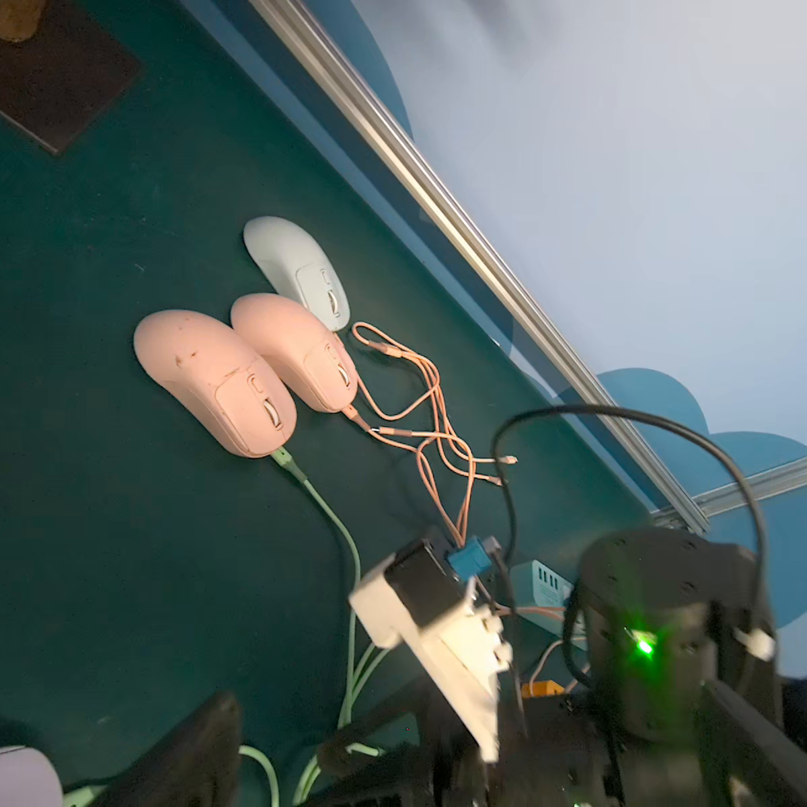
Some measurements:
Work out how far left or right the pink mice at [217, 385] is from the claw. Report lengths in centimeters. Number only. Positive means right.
-15.2

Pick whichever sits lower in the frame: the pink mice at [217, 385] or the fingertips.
the fingertips

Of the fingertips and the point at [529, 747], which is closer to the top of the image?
the fingertips

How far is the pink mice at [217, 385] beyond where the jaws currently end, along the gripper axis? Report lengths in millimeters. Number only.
198

